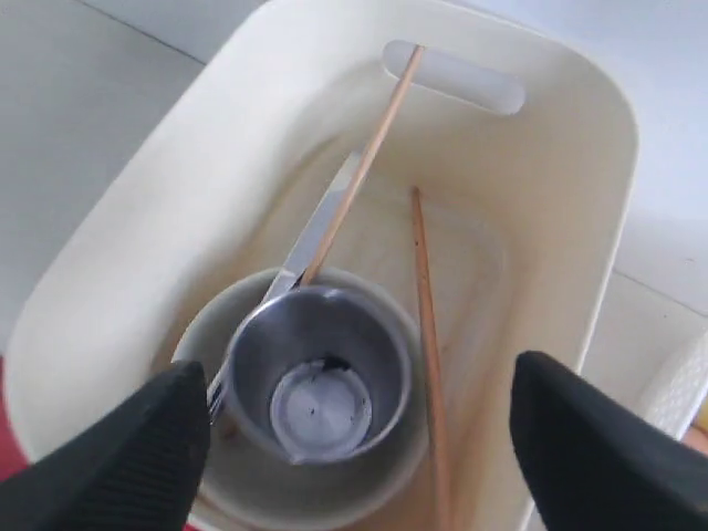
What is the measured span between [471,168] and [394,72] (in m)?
0.073

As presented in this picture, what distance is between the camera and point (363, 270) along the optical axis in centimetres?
34.8

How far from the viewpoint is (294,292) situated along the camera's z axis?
25.9cm

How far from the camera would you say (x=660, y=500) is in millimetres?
66

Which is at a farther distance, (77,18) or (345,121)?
(77,18)

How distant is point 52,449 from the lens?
7.11 inches

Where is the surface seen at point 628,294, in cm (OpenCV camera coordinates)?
(17.2, 3.2, 34.1)

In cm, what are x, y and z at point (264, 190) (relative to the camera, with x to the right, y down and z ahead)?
(-5.1, -3.1, 32.3)

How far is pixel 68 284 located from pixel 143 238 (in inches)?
1.58

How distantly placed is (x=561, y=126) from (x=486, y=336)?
13.3 cm

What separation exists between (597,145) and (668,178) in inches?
2.07

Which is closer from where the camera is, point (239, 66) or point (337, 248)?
point (239, 66)

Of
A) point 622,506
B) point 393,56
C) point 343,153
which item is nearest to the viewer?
point 622,506

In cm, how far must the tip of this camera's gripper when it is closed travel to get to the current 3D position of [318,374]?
18.3

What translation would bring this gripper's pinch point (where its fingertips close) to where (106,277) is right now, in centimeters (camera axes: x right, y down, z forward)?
(-10.4, -2.0, 10.9)

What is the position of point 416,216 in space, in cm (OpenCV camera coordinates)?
(4.3, -1.8, 36.0)

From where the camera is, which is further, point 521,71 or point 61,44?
point 61,44

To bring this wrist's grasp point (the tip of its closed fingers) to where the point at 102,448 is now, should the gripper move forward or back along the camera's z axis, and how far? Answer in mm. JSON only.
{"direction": "back", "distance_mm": 39}

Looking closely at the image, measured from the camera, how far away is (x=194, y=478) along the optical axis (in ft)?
0.362

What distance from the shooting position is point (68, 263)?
0.210 meters

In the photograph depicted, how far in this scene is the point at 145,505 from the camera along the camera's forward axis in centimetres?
8.8

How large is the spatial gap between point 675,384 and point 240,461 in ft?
0.729

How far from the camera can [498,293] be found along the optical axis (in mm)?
342

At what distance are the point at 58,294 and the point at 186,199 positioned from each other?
75mm

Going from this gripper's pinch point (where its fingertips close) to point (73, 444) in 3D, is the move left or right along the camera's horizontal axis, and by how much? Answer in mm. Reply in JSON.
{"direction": "left", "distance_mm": 44}

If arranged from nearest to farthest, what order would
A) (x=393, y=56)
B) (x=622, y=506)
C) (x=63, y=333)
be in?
(x=622, y=506) < (x=63, y=333) < (x=393, y=56)

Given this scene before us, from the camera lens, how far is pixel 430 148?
325 millimetres
